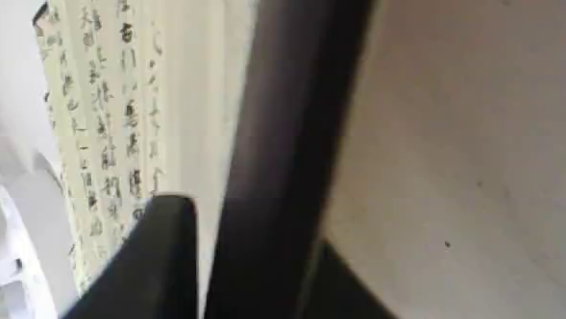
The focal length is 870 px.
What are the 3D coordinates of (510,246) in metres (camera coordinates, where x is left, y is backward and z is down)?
(-0.042, -0.170, 0.016)

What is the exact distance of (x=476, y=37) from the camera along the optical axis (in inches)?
6.14

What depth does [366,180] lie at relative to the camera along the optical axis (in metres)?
0.209

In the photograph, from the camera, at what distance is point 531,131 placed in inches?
6.02

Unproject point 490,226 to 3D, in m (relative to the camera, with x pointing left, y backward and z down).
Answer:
(-0.039, -0.173, 0.012)

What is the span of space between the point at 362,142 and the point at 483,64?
52mm

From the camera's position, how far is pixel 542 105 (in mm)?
148

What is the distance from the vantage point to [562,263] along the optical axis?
0.523 feet

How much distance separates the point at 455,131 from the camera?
17.1 centimetres

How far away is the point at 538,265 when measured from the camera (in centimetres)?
16.5

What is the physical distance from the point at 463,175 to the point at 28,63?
41.8cm

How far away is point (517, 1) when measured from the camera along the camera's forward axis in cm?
14.3

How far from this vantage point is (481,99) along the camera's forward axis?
161 mm

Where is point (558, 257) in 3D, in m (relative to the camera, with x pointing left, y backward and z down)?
(-0.047, -0.160, 0.016)
